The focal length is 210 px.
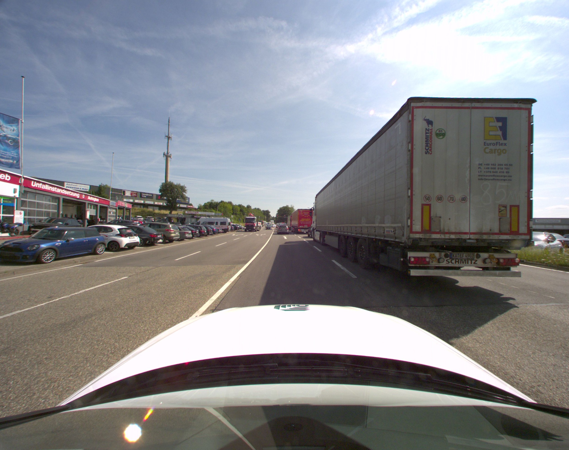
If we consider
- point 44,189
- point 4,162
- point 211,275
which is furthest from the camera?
point 44,189

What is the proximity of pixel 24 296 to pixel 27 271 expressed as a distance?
12.6ft

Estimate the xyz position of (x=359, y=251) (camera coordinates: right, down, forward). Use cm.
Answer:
(254, 98, 760)

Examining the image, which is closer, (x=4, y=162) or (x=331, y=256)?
(x=331, y=256)

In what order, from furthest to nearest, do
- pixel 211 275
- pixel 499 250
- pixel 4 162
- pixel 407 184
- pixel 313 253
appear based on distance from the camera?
pixel 4 162
pixel 313 253
pixel 211 275
pixel 499 250
pixel 407 184

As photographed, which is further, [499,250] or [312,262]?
[312,262]

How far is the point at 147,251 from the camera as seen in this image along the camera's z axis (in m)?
13.2

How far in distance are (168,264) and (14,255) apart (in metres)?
5.81

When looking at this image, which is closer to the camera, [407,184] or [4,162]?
[407,184]

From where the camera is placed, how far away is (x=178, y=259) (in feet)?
32.9

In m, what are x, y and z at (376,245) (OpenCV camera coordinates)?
(2.75, 0.69, 6.66)

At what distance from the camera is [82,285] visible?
18.8ft

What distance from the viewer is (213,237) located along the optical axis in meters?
26.1

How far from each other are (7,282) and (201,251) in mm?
7324

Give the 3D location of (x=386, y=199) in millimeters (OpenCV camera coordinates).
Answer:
(2445, -608, 5326)

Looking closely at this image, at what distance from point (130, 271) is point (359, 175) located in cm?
866

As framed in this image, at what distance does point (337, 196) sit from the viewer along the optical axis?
10289 millimetres

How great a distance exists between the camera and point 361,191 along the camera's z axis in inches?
274

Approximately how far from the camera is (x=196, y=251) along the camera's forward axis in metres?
12.7

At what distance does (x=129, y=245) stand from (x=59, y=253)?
12.1 ft

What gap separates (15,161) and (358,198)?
2451 cm

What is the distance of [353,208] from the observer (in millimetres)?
7980

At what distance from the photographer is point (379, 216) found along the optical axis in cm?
564
